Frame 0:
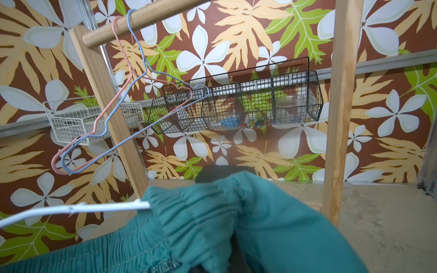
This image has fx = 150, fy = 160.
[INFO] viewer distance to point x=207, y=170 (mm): 694
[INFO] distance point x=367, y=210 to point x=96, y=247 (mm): 661
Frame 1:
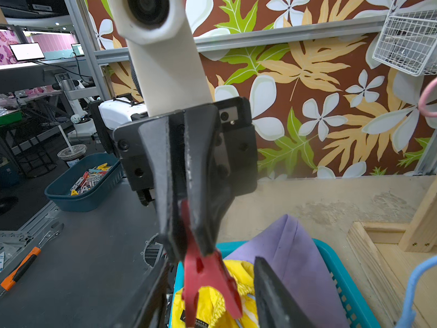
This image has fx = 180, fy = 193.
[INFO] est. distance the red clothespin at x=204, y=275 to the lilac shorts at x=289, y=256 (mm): 254
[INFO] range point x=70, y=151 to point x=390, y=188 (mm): 1107
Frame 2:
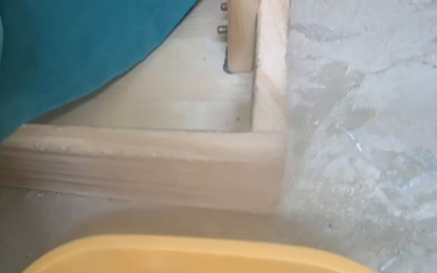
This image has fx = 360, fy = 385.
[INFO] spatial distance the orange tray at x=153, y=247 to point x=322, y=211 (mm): 110
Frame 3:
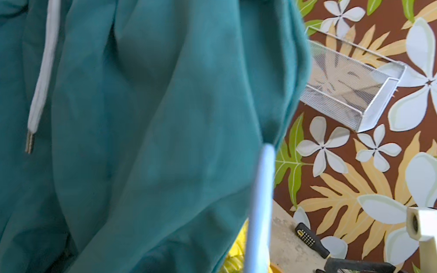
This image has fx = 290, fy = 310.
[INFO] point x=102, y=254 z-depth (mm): 163
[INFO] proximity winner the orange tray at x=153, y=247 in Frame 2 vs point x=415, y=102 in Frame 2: orange tray at x=153, y=247 in Frame 2
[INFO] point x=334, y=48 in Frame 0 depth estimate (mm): 242
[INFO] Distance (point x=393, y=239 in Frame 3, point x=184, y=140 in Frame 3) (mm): 701
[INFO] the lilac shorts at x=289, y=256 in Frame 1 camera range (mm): 289
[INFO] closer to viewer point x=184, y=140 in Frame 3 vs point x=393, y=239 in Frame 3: point x=184, y=140 in Frame 3
